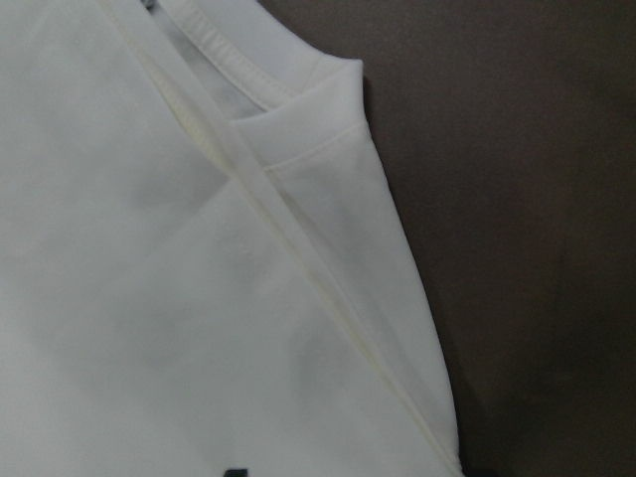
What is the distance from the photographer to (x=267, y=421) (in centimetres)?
16.6

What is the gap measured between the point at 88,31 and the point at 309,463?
0.192m

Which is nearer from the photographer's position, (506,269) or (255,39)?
(506,269)

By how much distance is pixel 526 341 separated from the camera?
14.7cm

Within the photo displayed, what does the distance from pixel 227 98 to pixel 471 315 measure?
0.389 ft

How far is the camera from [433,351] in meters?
0.154

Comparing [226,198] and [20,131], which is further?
[20,131]

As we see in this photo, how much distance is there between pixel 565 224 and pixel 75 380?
7.79 inches

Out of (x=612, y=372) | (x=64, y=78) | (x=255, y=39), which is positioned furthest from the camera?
(x=64, y=78)

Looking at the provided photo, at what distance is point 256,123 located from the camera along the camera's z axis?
17.1 centimetres

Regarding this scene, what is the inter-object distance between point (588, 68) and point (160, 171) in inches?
6.05

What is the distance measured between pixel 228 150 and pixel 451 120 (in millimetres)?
82

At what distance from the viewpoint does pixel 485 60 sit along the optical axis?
0.150 m

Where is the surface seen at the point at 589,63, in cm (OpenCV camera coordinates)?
(8.4, -5.4, 14.2)

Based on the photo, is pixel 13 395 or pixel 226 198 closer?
pixel 226 198

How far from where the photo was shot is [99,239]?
19.0 cm

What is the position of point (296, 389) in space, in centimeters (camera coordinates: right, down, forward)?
(-0.8, 5.4, 16.3)

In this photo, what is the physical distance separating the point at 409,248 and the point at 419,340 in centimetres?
3.1

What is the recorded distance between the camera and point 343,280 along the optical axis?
161mm

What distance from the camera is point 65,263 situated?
0.195 m

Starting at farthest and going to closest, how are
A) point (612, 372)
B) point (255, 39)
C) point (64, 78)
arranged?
point (64, 78)
point (255, 39)
point (612, 372)

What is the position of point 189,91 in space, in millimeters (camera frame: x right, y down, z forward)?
(-50, -56, 178)

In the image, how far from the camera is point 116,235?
18.8cm
